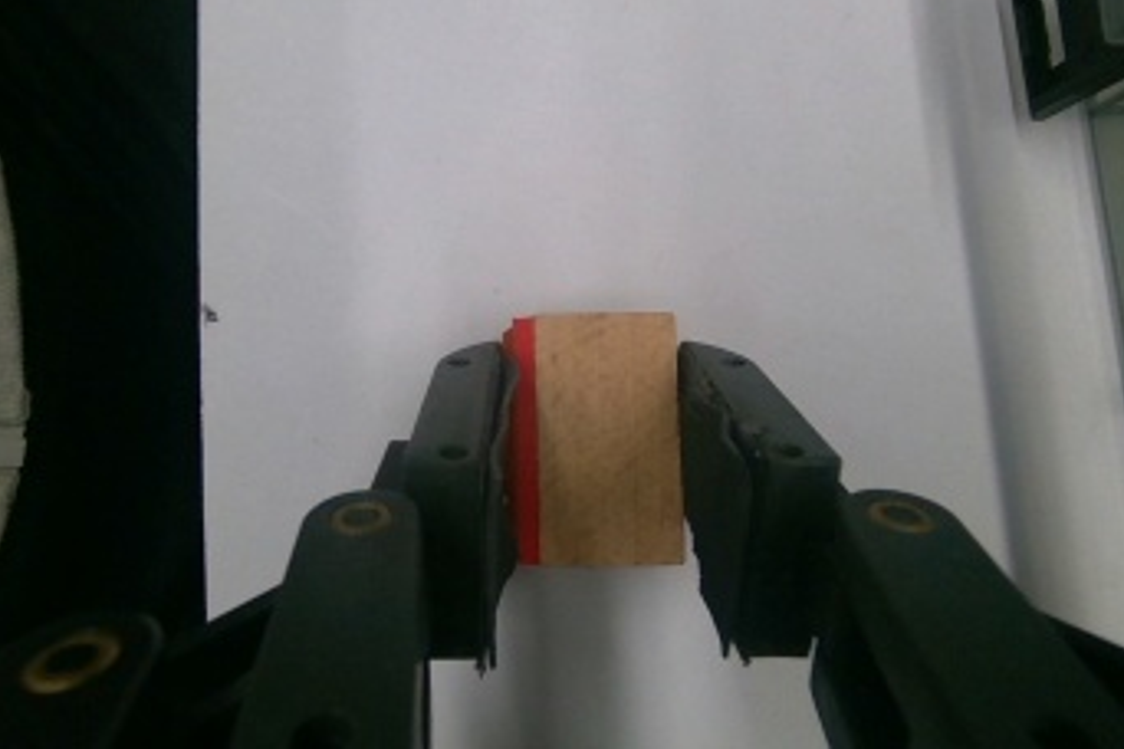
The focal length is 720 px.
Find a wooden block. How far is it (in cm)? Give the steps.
Location: (596, 468)
Edge pixels: (590, 318), (600, 564)
Apparent size = sqrt((600 - 590)^2 + (564 - 318)^2) = 246 px
Physical size ≈ 2.9 cm
Depth = focal length * physical size / apparent size = 720 * 2.9 / 246 = 8.5 cm
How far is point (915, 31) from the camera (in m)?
0.121
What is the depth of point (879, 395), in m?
0.115
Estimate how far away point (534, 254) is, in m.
0.119
